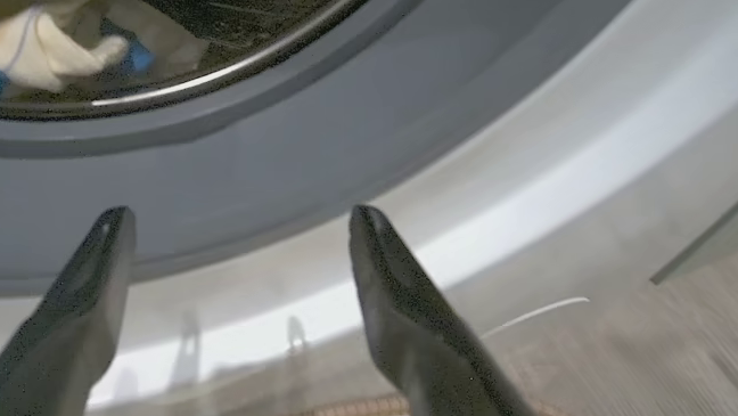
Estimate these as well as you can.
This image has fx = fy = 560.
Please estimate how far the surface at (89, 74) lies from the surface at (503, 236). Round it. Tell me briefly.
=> The real-world distance between the surface at (89, 74) and the surface at (503, 236) is approximately 20 cm.
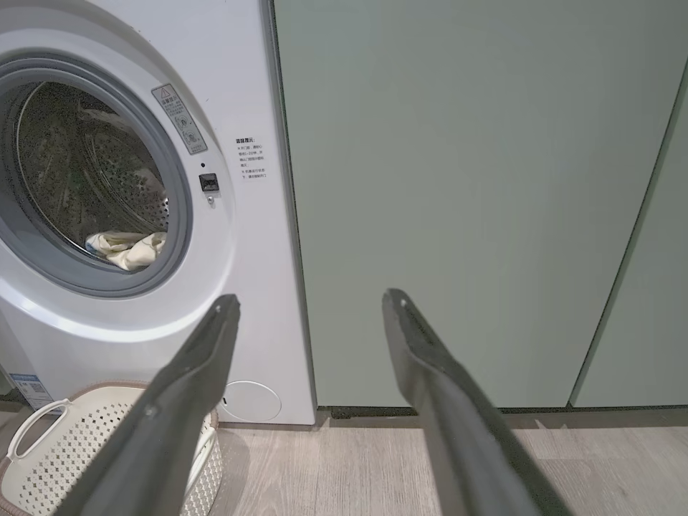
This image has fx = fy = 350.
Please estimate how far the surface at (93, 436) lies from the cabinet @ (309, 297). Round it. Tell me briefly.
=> The real-world distance between the surface at (93, 436) and the cabinet @ (309, 297) is approximately 49 cm.
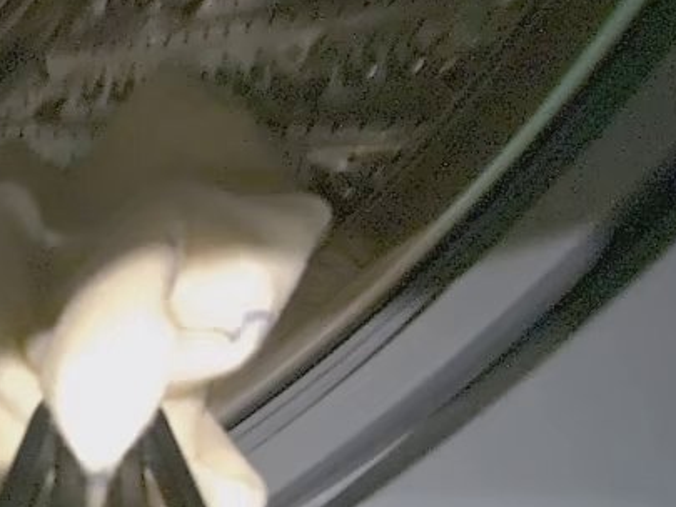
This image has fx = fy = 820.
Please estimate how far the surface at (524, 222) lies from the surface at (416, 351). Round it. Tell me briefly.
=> The real-world distance between the surface at (524, 222) and the surface at (416, 351) is approximately 3 cm.
